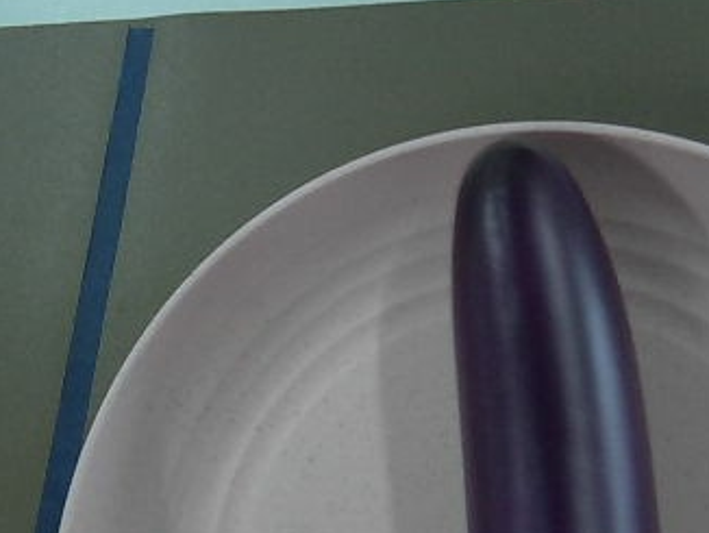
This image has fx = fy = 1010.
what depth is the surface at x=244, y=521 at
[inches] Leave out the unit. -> 10.6
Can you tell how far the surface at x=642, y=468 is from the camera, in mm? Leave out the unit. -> 212
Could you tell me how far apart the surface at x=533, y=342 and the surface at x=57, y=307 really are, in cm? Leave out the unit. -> 16.6
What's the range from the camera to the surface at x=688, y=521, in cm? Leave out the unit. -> 24.2
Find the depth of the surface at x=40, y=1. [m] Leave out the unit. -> 0.482
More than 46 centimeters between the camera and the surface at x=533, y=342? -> no
